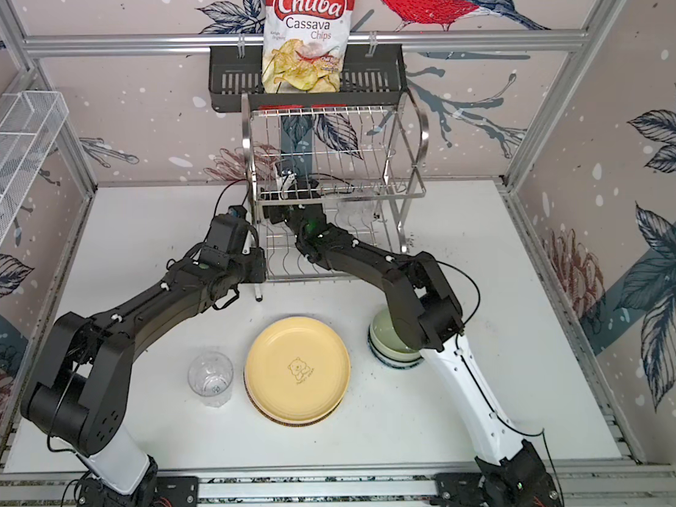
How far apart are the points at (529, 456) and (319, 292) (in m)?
0.466
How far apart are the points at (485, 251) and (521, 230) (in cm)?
14.8
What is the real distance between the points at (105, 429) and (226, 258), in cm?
30.4
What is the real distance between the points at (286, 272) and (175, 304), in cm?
43.3
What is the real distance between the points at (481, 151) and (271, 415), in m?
0.888
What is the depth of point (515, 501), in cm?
65.1
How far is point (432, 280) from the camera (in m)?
0.681
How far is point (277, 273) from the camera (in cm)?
98.0
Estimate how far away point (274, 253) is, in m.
1.018
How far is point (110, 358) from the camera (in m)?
0.457
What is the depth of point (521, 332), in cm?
94.8
